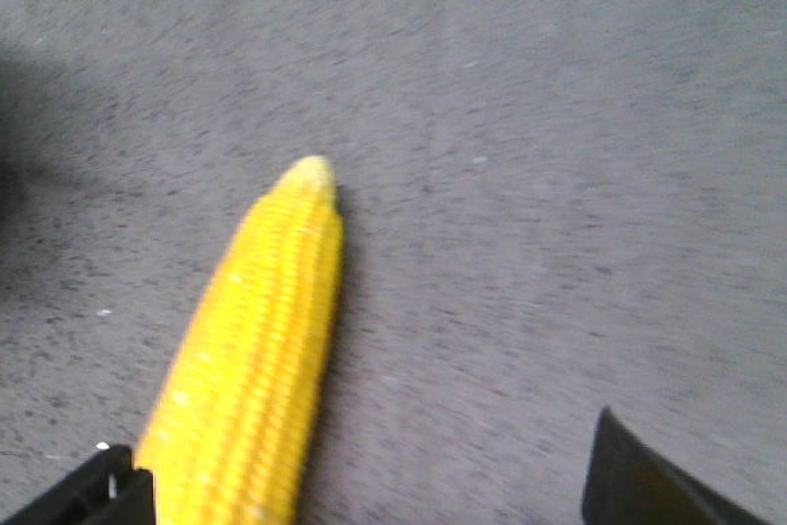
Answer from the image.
The gap between the jaw tips and the corn near (224, 442) is about 3.6 inches.
